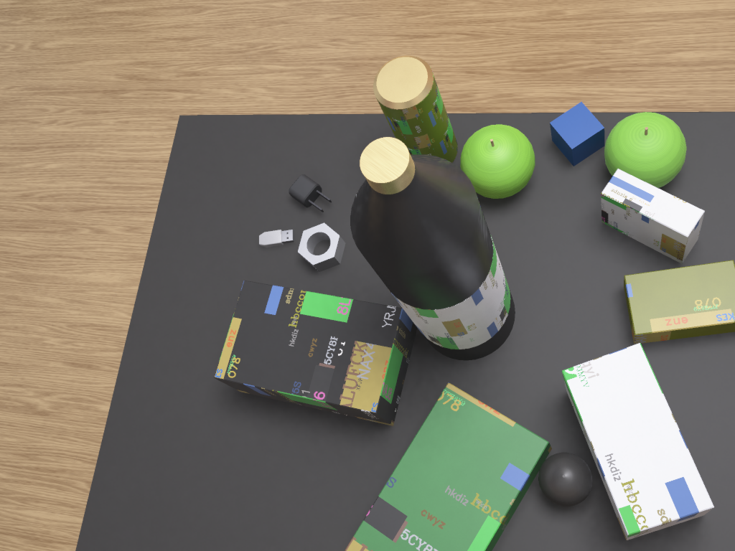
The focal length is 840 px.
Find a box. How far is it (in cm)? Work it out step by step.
Pixel: (636, 443)
Edge pixels: (602, 356), (671, 525)
Size in the image = √((671 - 602)² + (525 - 356)²) = 183 px
Real size ≈ 13.1 cm
Distance = focal length · real size / size in the image = 840 · 13.1 / 183 = 60.1 cm
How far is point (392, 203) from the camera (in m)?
0.514
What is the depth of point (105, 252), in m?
1.739
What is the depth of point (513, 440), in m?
0.690
